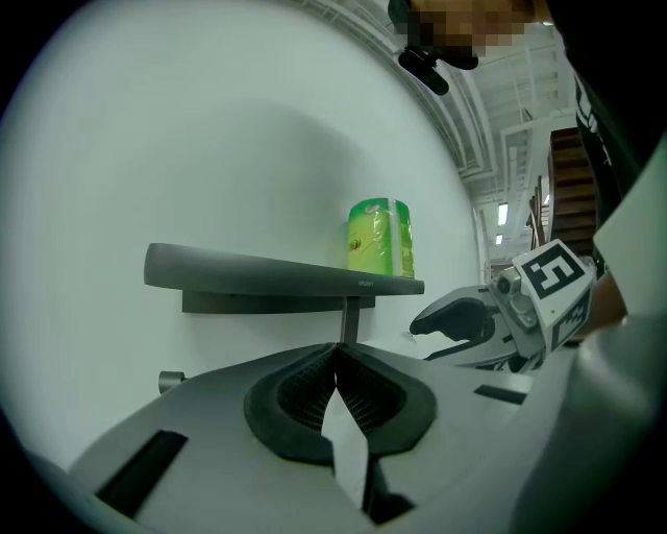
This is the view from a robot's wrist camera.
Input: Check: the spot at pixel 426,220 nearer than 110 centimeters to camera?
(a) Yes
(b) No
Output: a
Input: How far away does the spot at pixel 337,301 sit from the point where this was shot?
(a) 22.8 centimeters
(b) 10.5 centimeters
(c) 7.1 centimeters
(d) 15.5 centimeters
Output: a
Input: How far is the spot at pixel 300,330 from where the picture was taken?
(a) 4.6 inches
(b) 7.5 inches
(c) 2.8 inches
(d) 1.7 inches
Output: b
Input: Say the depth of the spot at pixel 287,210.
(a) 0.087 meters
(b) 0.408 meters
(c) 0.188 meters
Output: c
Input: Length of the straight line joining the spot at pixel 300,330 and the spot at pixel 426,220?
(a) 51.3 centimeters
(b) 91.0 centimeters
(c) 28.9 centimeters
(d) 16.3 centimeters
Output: a
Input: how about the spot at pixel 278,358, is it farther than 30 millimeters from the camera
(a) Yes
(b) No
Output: a
